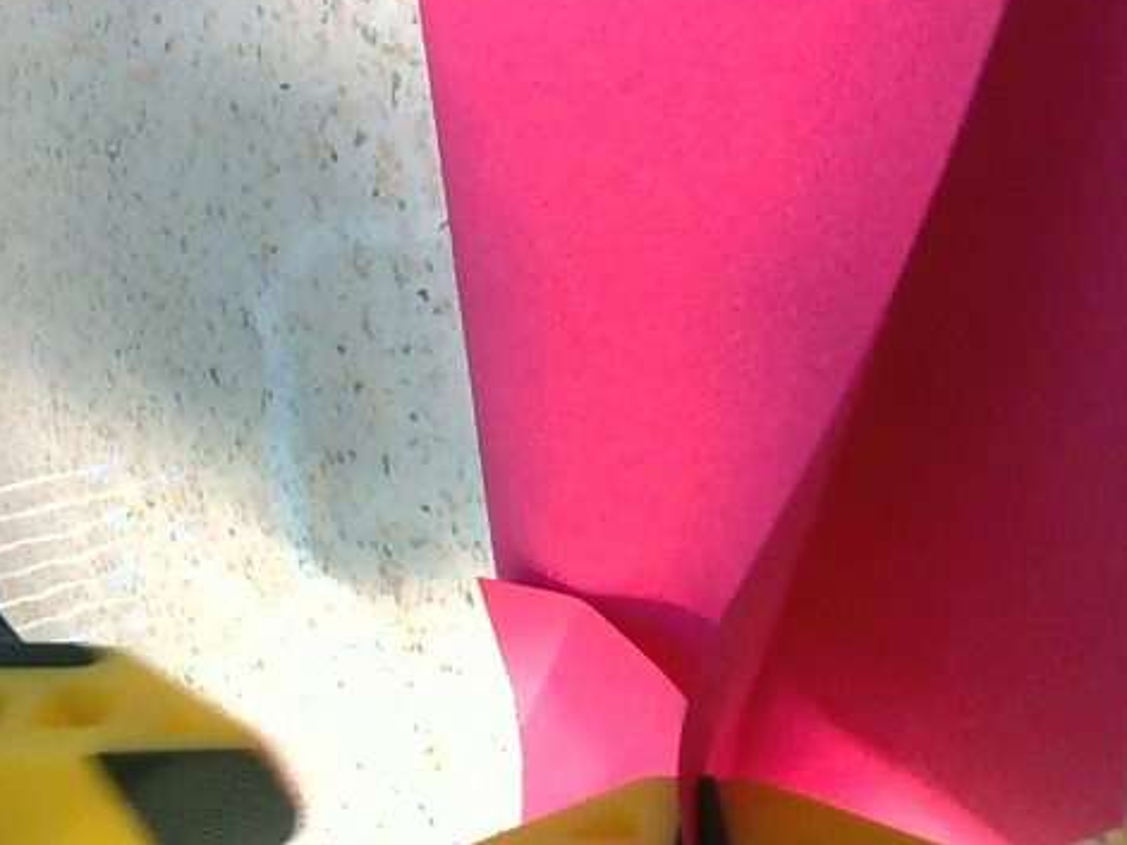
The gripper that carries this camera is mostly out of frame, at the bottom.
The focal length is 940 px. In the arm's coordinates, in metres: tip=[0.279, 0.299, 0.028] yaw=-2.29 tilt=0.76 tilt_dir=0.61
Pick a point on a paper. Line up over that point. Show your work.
Paper: at (805, 321)
Where the gripper would land: (809, 744)
Gap right in the image ≈ -0.002 m
Gap up in the image ≈ 0.048 m
Image right, in the arm's axes = (cos(yaw), sin(yaw)) = (cos(-2.29), sin(-2.29)) = (-0.659, -0.752)
Image up, in the arm's axes = (-sin(yaw), cos(yaw)) = (0.752, -0.659)
Move = gap right · image right + gap up · image up = -0.002 · (-0.659, -0.752) + 0.048 · (0.752, -0.659) = (0.037, -0.030) m
Goal = tip + move = (0.279, 0.299) + (0.037, -0.030) = (0.316, 0.269) m
Length of the move = √(0.037² + (-0.030)²) = 0.048 m
Lined up to begin with (within 0.02 m)? 0.048 ≥ 0.02, so no
